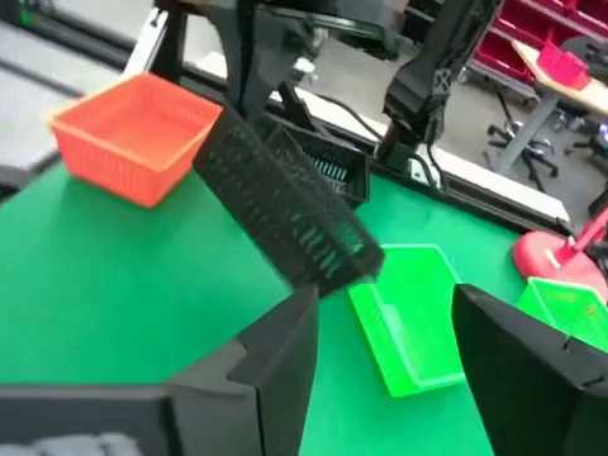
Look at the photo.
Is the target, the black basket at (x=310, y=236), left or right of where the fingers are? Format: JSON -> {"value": "left"}
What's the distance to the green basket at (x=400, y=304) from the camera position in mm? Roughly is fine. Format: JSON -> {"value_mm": 439}
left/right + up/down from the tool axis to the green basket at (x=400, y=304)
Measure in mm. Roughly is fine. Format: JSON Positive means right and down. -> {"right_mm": 49, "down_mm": 171}
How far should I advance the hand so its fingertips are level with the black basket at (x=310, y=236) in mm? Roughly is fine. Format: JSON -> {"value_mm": 139}
